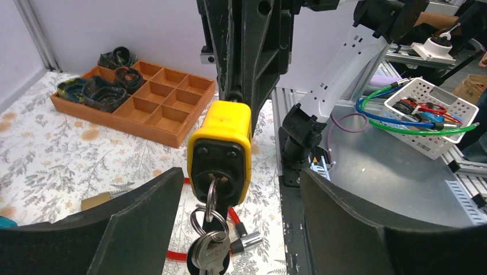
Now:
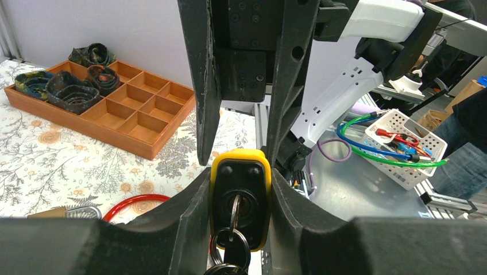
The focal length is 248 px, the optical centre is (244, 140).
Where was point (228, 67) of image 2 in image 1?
moved
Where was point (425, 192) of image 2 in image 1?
[453, 160]
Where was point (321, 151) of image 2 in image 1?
[339, 127]
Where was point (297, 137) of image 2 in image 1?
[310, 116]
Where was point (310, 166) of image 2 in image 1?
[329, 142]
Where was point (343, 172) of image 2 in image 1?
[364, 146]
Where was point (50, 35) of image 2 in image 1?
[80, 44]
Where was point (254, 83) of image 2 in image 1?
moved
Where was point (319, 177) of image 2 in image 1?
[338, 153]
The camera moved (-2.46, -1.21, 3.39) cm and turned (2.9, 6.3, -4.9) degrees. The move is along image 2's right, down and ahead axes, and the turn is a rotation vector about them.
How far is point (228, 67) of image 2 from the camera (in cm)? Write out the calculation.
Same point in image 1: it moved, so can't triangulate
Depth by eye ≈ 20.2 cm
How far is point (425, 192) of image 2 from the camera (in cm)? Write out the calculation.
Same point in image 1: (453, 160)
Lens distortion: small
Without the rotation = (453, 160) rotated by (-2.9, -6.3, 4.9) degrees = (409, 186)
Disparity in x = 409 − 425 = -16 px
Pixels from centre = 409 − 244 = 165 px
Depth = (focal length × move right − pixels from centre × move ahead) ÷ disparity = (248 × (-2.46) − 165 × 3.39) ÷ (-16) = (-610.08 − 559.35) ÷ (-16) = -1169.43 ÷ (-16) = 73.1 cm
